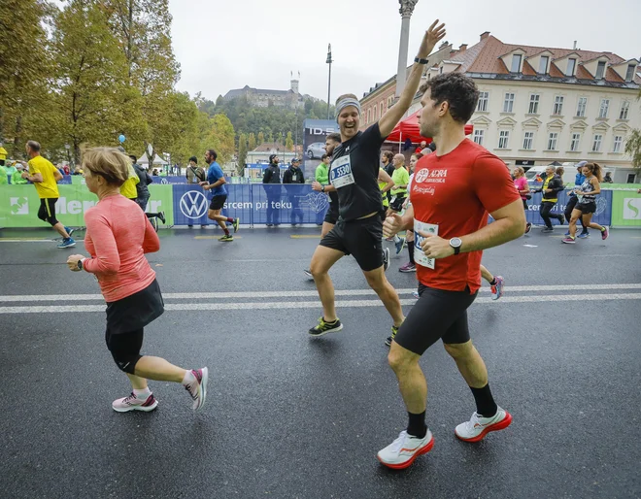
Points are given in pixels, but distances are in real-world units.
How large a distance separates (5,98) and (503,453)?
47.8ft

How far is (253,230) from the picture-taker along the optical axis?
10750mm

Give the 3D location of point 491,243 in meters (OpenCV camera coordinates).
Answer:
(0.79, -0.03, 1.78)

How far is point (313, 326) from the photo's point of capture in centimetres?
398

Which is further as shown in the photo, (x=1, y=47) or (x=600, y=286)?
(x=1, y=47)

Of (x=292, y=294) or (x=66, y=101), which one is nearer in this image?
(x=292, y=294)

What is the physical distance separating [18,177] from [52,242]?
21.1 ft

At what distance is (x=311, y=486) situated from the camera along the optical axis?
1934 mm

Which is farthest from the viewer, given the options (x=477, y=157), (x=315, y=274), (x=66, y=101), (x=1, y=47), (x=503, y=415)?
(x=66, y=101)

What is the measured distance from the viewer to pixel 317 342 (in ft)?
11.9

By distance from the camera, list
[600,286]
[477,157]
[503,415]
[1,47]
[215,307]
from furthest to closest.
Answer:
[1,47] → [600,286] → [215,307] → [503,415] → [477,157]

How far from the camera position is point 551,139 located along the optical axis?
40.8 metres

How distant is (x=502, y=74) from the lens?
38.4 metres

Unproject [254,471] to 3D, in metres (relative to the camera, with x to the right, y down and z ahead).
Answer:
(-0.34, 1.17, 2.04)

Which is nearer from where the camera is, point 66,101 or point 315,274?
point 315,274

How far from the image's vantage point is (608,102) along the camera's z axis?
4066 cm

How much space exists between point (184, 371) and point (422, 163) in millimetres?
1928

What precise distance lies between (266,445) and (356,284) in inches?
135

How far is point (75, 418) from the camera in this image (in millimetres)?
2430

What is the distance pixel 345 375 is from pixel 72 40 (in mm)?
18218

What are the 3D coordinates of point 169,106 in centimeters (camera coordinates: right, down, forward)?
(-943, -895, 2416)

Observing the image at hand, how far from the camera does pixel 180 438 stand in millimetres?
2277

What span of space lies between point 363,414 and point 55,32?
1944 cm
